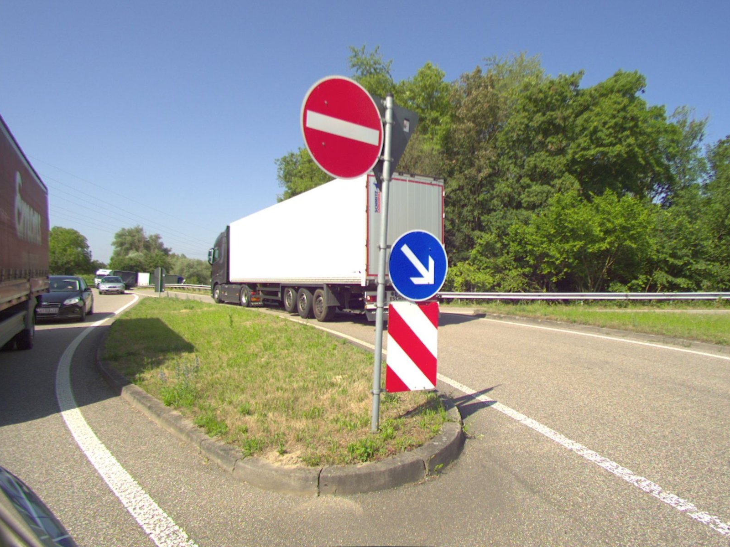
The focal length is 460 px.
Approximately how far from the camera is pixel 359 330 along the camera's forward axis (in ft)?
39.0

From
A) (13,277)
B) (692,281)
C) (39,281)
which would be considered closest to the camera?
(13,277)

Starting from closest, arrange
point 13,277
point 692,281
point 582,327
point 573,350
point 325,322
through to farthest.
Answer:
point 13,277, point 573,350, point 582,327, point 325,322, point 692,281

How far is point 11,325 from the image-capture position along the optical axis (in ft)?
25.1

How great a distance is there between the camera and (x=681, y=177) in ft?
137

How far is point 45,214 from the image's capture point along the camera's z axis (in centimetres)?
1135

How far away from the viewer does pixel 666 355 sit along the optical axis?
311 inches

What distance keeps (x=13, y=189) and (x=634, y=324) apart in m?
12.9

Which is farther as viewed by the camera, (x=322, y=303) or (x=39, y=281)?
(x=322, y=303)

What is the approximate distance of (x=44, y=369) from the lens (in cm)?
752

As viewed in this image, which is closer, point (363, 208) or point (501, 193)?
point (363, 208)

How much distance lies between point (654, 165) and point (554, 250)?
10.1m

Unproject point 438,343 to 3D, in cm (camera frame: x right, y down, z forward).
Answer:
(157, 143, 963)

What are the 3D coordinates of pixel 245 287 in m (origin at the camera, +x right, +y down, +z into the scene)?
(-5.80, 0.65, 22.58)

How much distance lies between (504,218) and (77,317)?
26.3 metres

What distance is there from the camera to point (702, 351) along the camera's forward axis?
8168 mm

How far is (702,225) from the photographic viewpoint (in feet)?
94.5

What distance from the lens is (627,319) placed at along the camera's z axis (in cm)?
1221

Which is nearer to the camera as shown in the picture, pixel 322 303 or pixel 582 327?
pixel 582 327

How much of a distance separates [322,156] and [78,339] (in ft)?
33.1

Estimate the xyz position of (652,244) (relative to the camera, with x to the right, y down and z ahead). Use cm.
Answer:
(1730, -172, 2663)

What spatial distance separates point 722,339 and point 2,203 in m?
12.1

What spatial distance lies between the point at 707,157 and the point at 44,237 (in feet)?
143
